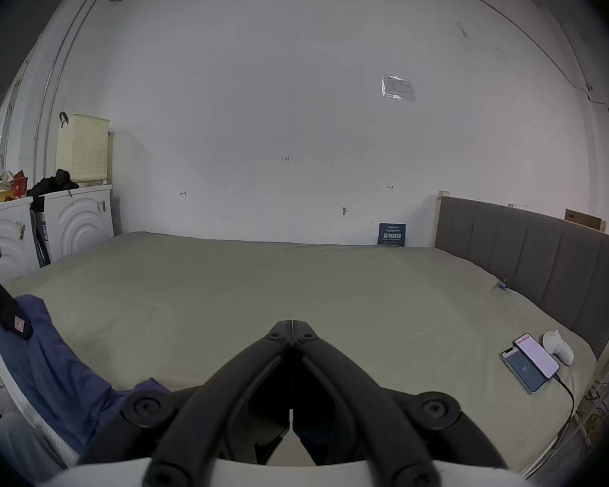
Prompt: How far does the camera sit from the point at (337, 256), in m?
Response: Approximately 0.945 m

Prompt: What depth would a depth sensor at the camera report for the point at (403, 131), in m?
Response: Approximately 1.029 m

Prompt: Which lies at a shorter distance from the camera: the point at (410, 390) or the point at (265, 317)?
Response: The point at (410, 390)

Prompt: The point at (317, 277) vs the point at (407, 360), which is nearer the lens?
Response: The point at (407, 360)

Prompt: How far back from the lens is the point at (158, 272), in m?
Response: Approximately 0.642 m

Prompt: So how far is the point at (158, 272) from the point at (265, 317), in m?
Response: Approximately 0.476 m

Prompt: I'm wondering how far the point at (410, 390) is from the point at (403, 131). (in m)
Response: Approximately 1.242 m

